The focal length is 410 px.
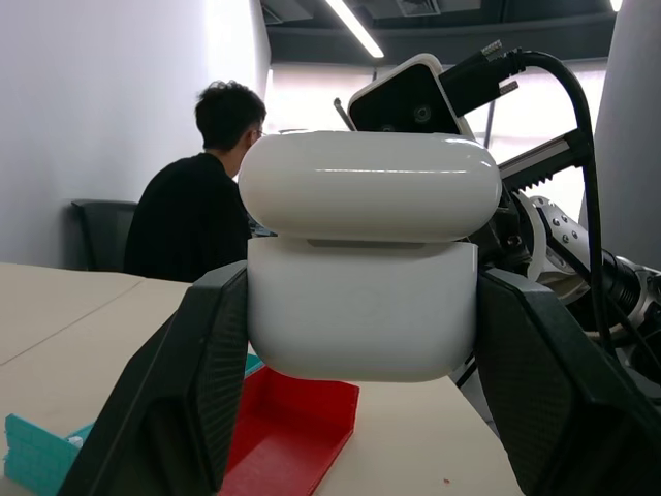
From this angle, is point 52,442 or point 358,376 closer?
point 358,376

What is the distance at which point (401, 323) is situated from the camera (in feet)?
0.275

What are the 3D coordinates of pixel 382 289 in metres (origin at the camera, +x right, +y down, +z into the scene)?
(0.011, 0.008, 0.085)

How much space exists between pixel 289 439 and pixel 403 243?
28.4 cm

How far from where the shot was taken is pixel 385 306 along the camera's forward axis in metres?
0.085

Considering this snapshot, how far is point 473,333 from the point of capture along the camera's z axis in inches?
3.51

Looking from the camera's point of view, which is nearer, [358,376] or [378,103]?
[358,376]

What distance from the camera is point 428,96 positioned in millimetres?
175

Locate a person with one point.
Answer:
[201,217]

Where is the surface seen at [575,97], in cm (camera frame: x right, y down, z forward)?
(9.6, -6.0, 15.8)

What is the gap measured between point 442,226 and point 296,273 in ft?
0.103

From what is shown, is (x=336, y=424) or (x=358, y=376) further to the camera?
(x=336, y=424)

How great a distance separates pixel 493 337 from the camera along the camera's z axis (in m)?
0.084

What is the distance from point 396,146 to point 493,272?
0.123ft

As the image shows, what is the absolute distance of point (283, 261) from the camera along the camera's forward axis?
0.089 m

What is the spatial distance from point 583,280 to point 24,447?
0.358 m

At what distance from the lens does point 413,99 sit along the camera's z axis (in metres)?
0.178

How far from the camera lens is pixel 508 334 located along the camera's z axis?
77 mm
